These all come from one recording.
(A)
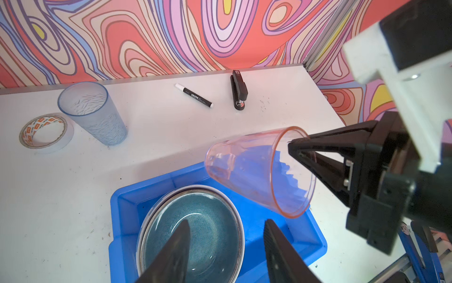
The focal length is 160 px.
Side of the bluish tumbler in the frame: left.
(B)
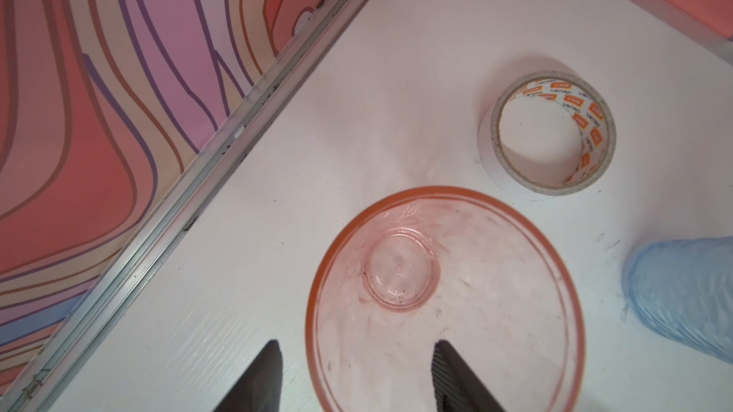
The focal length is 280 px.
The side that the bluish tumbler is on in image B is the right.
